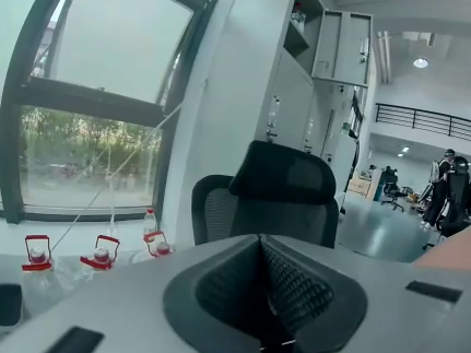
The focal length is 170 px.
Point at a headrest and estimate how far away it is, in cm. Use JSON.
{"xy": [274, 174], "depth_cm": 48.7}
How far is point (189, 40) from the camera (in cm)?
93.2
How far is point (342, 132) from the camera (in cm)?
126.8
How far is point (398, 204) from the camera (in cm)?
374.5
